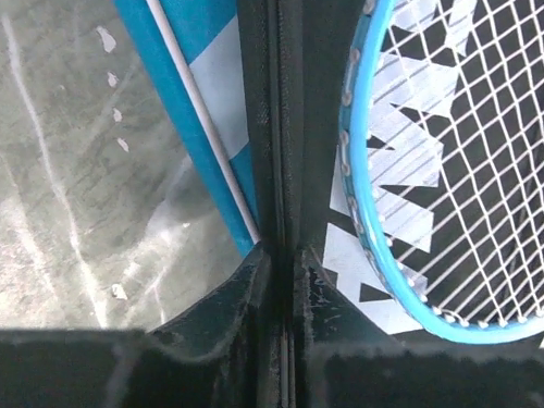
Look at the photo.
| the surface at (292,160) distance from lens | 5.3 in. |
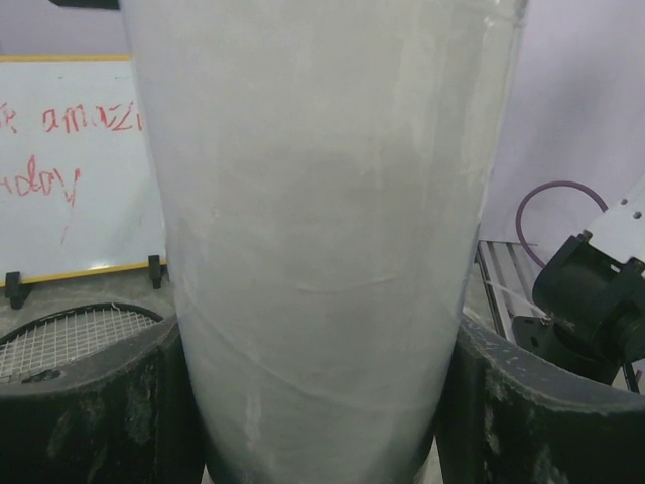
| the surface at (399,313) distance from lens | 2.8 in. |
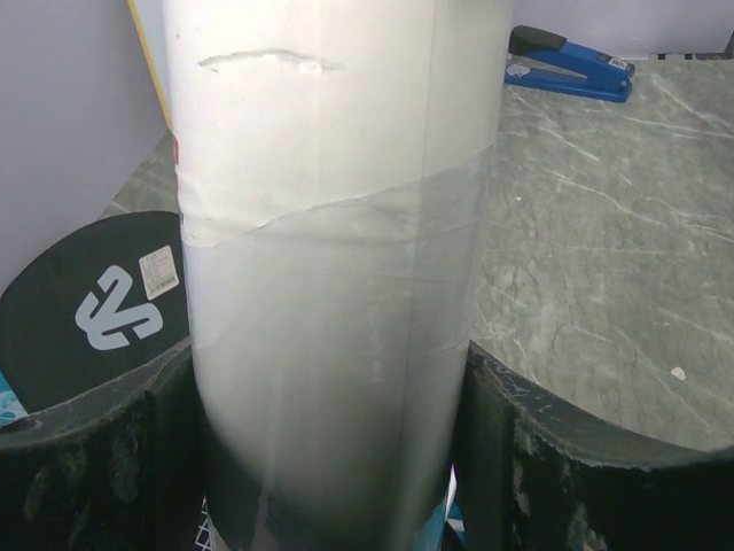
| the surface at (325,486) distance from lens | 3.7 in. |
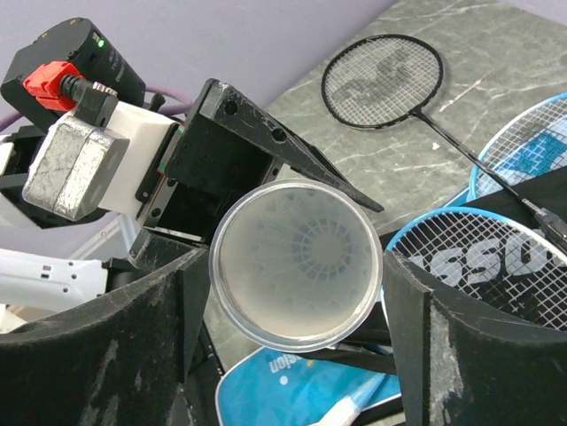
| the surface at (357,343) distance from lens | 17.1 in. |
